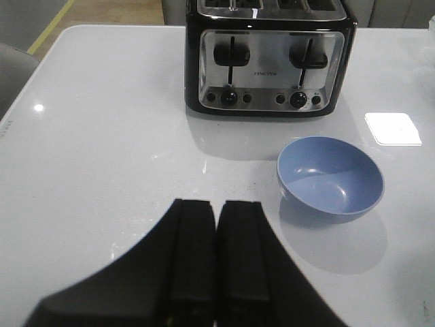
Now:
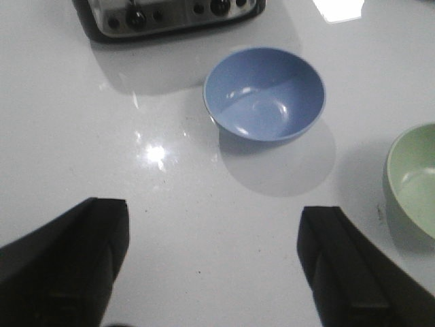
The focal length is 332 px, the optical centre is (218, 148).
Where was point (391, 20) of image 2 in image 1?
out of view
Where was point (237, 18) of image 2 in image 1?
[310, 112]
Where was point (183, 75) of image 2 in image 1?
[256, 148]
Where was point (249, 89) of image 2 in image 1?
[315, 170]
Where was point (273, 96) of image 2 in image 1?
[335, 181]
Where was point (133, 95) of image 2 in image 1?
[213, 156]
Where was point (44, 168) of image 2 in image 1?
[130, 197]
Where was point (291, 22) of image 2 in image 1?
[357, 125]
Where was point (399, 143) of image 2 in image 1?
out of view
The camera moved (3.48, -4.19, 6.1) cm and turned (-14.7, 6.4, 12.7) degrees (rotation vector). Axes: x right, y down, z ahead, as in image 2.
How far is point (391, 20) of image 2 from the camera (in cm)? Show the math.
Same point in image 1: out of view, so can't triangulate
Depth ≈ 49.3 cm
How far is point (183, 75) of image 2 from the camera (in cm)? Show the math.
Same point in image 1: (256, 148)
Lens distortion: small
Corrected for the turn = (256, 148) rotated by (14.7, -6.4, -12.7) degrees = (209, 57)
Parallax in x = 209 - 183 = 26 px
Pixels from centre = 209 - 218 = -9 px
Depth = (focal length · move right - pixels from centre · move ahead) / parallax = (332 · 3.48 - (-9) · 6.1) / 26 = (1155.36 - (-54.9)) / 26 = 1210.26 / 26 = 46.5 cm
